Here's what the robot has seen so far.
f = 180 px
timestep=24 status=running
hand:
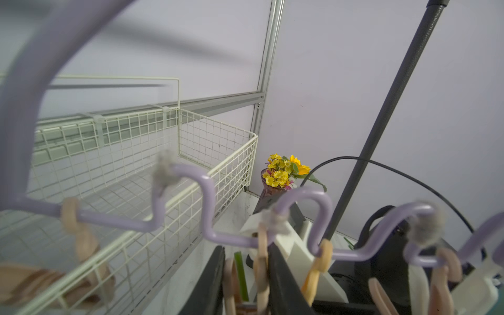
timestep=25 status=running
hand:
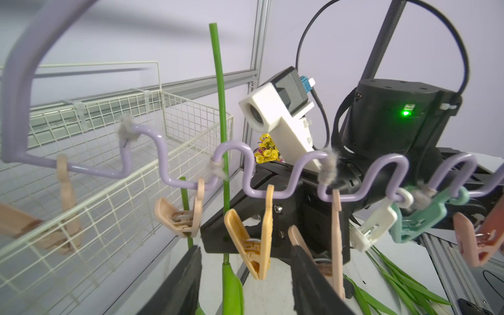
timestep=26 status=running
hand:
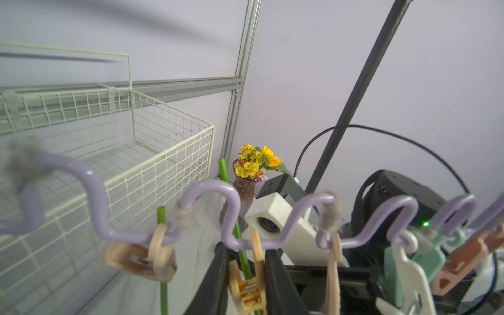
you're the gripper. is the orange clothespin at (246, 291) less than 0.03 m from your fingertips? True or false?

true

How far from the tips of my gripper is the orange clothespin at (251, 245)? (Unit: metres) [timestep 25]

approx. 0.027 m

